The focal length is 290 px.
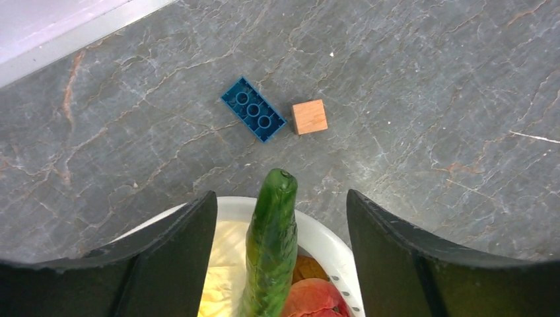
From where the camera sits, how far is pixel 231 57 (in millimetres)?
301

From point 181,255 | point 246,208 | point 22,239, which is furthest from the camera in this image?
point 22,239

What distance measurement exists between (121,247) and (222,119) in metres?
0.237

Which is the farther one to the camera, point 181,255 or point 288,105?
point 288,105

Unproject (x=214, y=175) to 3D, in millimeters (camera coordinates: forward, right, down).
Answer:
(308, -75, 17)

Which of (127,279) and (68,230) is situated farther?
(68,230)

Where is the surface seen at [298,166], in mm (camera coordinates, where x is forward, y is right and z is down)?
(311, 15, 7)

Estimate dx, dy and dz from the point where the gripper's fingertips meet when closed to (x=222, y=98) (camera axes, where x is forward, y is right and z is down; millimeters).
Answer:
(134, -59, -79)

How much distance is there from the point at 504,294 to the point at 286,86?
28.0 cm

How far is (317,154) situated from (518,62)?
24.6 centimetres

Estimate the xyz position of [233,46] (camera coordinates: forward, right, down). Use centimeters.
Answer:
(30.1, -5.4, -11.9)

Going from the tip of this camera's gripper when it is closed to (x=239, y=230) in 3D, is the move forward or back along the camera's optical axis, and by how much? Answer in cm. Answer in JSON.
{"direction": "forward", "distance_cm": 2.4}

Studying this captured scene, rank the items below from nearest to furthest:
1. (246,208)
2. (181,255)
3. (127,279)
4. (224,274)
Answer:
1. (127,279)
2. (181,255)
3. (246,208)
4. (224,274)

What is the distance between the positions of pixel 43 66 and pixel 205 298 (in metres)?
0.293

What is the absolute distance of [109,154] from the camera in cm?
30.3

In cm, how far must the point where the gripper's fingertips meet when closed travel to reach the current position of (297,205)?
16.8

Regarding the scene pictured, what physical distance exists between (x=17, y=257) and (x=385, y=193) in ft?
1.336

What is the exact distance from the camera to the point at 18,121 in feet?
0.977

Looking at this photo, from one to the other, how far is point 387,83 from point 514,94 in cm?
14.6

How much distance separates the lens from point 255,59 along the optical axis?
30.2cm

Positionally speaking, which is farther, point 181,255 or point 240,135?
point 240,135

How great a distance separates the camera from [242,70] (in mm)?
303

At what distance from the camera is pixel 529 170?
0.321m

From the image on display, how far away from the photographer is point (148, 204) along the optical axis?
1.009 feet

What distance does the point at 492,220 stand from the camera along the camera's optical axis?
0.323m

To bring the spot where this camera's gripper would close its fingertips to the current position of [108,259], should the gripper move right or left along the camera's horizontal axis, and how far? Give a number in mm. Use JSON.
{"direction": "left", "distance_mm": 39}

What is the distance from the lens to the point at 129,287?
0.208 feet
